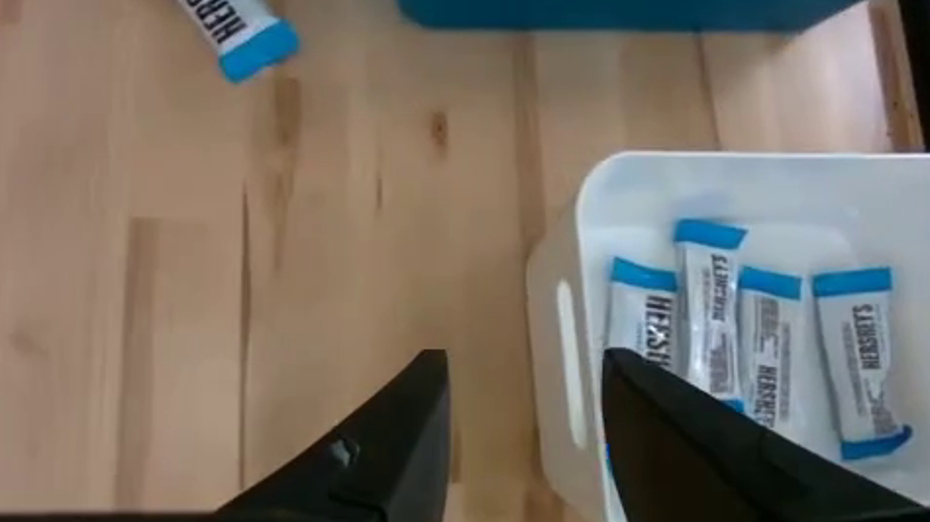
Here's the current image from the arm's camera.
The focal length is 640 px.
How distant is the white plastic tray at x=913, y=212 from the gripper fingertips?
A) 9.9 inches
B) 3.2 inches
C) 5.6 inches
D) 1.8 inches

A

